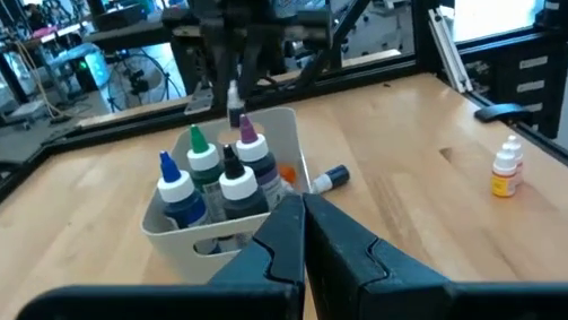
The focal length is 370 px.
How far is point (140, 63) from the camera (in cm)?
337.4
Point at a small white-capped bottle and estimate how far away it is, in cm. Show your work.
Position in the image: (504, 164)
Endpoints: (503, 146), (503, 197)
Span in pixels = 197 - 146 = 51 px
Physical span ≈ 4.7 cm
Depth = focal length * physical span / span in pixels = 370 * 4.7 / 51 = 34.1 cm
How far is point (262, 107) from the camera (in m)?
0.672
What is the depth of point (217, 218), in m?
0.315
